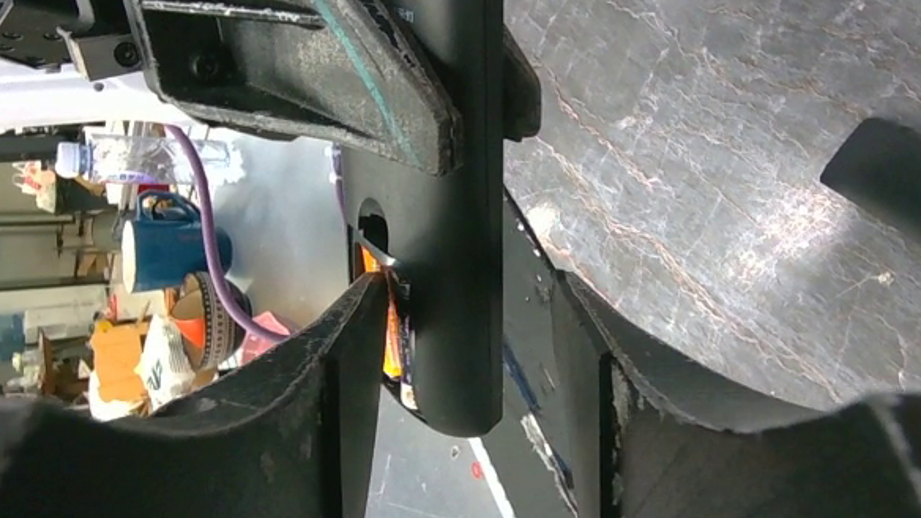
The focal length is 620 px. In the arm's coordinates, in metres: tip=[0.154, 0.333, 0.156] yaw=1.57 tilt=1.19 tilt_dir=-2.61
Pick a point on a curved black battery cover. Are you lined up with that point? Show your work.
Curved black battery cover: at (887, 169)
Going straight down, the gripper lands at: (467, 284)
Error right in the image: about 0.047 m
Error up in the image: about 0.033 m
Image right, in the arm's axes = (cos(yaw), sin(yaw)) = (cos(1.57), sin(1.57)) = (0.001, 1.000)
Image up, in the arm's axes = (-sin(yaw), cos(yaw)) = (-1.000, 0.001)
Move = error right * image right + error up * image up = 0.047 * (0.001, 1.000) + 0.033 * (-1.000, 0.001) = (-0.033, 0.047) m
New position = tip + move = (0.154, 0.333) + (-0.033, 0.047) = (0.121, 0.380) m
Distance to move = sqrt((-0.033)^2 + 0.047^2) = 0.057 m
Lined up (within 0.02 m)? 0.057 >= 0.02, so no
